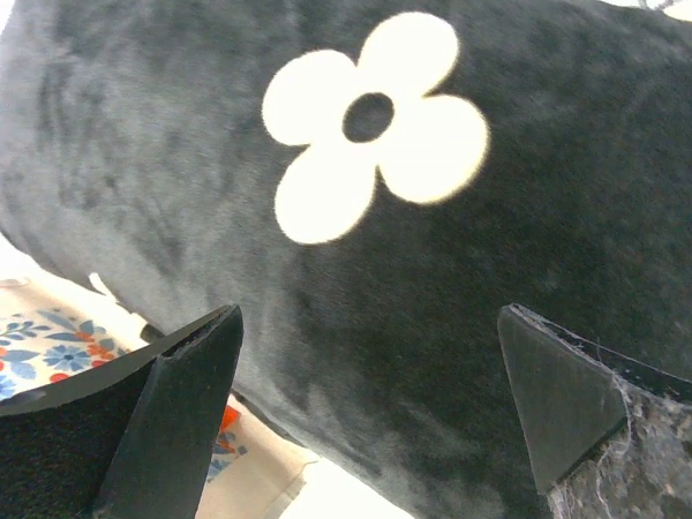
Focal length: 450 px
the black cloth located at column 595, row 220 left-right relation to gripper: right
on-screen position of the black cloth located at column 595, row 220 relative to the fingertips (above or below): above
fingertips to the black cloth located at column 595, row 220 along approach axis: 0.04m
